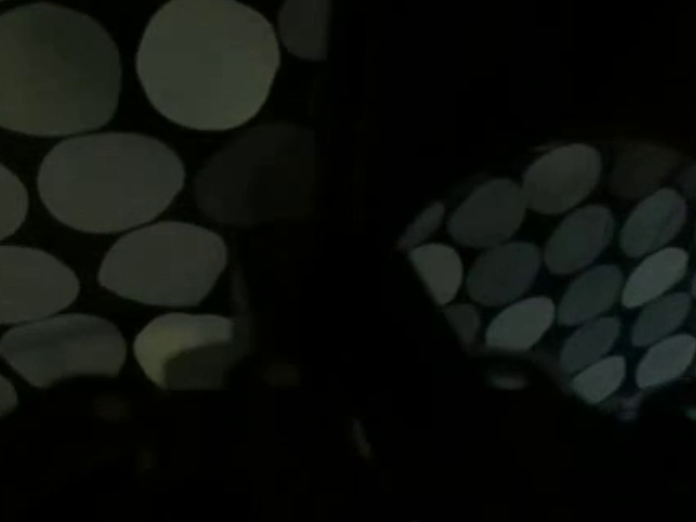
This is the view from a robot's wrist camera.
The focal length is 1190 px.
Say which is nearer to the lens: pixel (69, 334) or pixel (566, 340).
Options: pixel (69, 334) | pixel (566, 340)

pixel (69, 334)

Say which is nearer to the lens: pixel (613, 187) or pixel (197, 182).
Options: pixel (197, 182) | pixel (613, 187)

pixel (197, 182)

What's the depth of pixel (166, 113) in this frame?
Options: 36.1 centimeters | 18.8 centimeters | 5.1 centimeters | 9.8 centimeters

36.1 centimeters

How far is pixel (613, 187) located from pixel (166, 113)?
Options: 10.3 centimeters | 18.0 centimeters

18.0 centimeters

